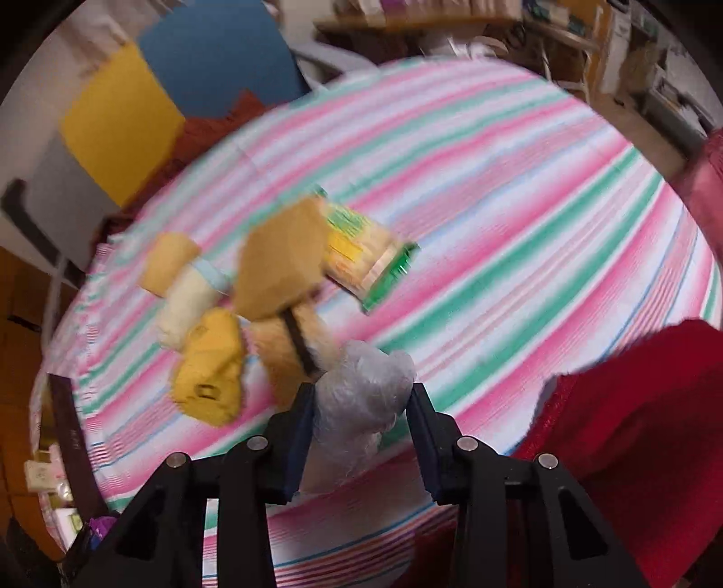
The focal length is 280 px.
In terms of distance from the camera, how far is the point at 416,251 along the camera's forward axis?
0.615 ft

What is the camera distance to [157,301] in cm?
24.3

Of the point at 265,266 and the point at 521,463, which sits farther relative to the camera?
the point at 265,266

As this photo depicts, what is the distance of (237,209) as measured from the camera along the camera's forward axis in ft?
0.825

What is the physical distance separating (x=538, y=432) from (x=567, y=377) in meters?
0.039

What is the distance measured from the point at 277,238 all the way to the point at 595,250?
230 millimetres

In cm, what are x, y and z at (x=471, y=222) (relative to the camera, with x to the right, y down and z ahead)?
(8.1, -6.9, 18.4)

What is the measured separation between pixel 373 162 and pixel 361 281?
129 mm

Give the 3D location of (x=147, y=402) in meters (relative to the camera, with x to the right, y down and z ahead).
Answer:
(-0.208, 0.084, 0.206)

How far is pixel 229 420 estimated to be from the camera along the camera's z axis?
6.97 inches

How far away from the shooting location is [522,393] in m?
0.141

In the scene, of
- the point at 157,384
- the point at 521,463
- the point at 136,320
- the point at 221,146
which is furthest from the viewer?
the point at 221,146

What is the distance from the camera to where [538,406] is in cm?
13.5

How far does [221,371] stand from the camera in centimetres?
17.4

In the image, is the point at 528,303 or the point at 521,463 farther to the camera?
the point at 528,303

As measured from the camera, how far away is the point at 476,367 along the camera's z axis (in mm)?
153

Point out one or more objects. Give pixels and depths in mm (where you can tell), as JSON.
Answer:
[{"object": "green-edged biscuit pack", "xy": [368, 260], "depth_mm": 176}, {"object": "red garment", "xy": [633, 416]}]

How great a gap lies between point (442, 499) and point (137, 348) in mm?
316
